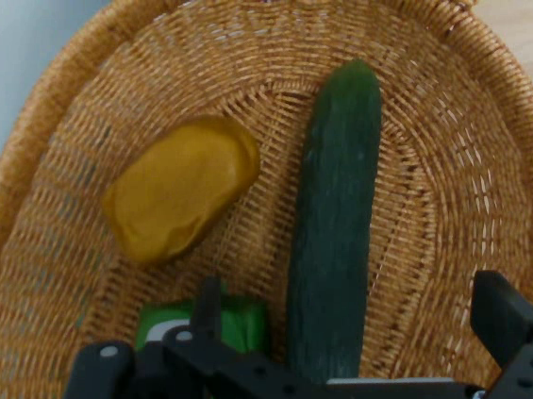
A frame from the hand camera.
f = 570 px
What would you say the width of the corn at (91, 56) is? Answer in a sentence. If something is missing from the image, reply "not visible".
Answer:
not visible
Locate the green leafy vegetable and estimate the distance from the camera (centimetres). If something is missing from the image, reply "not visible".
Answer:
not visible
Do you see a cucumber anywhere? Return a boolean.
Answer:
True
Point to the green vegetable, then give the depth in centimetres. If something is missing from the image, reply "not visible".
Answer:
(232, 325), 26.7 cm
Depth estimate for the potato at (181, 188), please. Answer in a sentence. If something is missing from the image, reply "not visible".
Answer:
It's 28.9 cm away.
